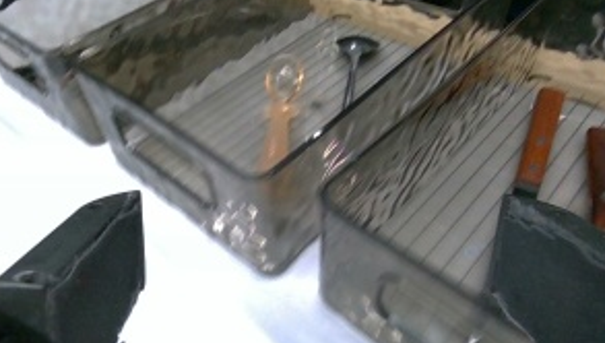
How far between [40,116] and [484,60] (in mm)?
318

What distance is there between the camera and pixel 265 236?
8.30 inches

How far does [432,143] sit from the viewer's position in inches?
9.83

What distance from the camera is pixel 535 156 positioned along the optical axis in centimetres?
27.7

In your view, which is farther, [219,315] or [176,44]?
[176,44]

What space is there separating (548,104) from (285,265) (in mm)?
209

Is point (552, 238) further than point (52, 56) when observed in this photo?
No

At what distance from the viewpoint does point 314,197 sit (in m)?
0.224

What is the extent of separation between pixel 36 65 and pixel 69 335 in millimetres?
272

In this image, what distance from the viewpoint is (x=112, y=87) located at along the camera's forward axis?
229 millimetres

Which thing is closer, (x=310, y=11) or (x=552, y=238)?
(x=552, y=238)

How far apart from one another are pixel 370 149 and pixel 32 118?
287 millimetres

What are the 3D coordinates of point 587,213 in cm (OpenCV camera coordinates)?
(15.7, 2.4, 25.8)

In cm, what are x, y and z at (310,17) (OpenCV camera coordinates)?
(0.7, -13.7, 40.5)

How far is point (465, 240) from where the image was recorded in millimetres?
246

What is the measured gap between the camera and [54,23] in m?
0.395

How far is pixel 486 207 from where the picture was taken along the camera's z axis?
261 mm
